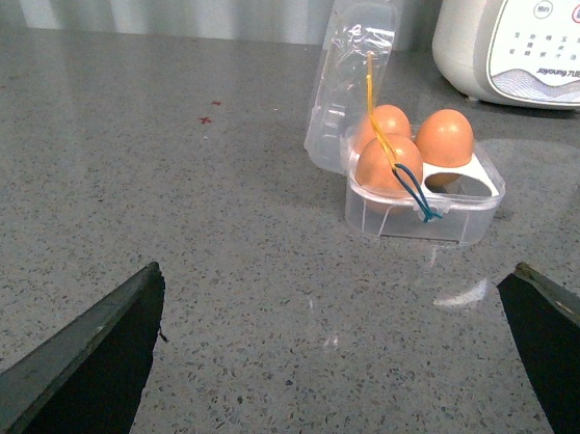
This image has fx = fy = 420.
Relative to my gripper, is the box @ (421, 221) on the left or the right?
right
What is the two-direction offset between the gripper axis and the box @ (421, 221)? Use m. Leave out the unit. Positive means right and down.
0.070, 0.077
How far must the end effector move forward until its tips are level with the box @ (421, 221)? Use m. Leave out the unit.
0.138
